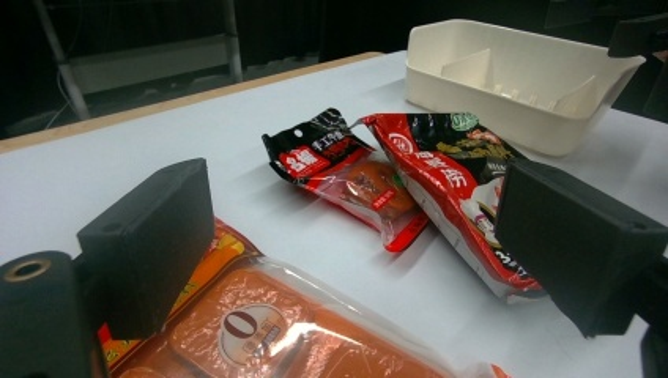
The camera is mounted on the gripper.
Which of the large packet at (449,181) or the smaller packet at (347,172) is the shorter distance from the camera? The large packet
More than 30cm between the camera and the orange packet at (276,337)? No
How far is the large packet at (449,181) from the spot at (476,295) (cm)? 7.9cm
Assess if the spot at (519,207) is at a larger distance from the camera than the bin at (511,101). No
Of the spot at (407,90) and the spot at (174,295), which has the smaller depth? The spot at (174,295)
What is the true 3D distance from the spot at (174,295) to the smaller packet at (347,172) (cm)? 22.6cm
